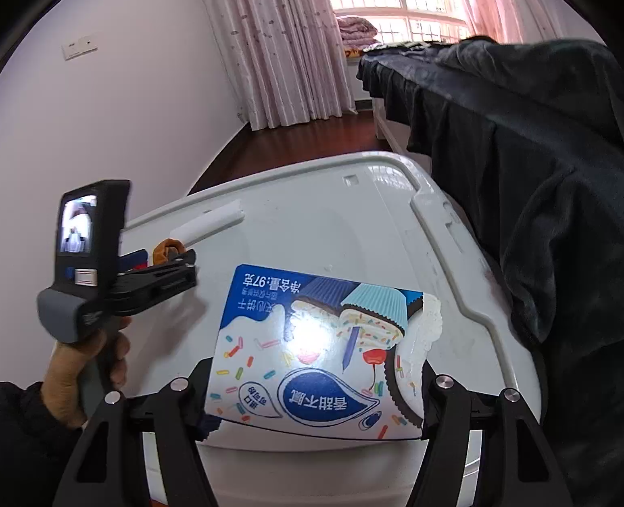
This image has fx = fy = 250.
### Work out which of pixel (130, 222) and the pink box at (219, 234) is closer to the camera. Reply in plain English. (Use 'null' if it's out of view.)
null

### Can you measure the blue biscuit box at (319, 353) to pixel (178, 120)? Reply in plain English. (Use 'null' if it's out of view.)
Measured in 3D, the distance from the blue biscuit box at (319, 353) to pixel (178, 120) is 134.9 cm.

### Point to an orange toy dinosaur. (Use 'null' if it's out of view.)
null

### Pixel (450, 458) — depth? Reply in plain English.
Pixel (450, 458) lies at roughly 3.7 cm from the camera.

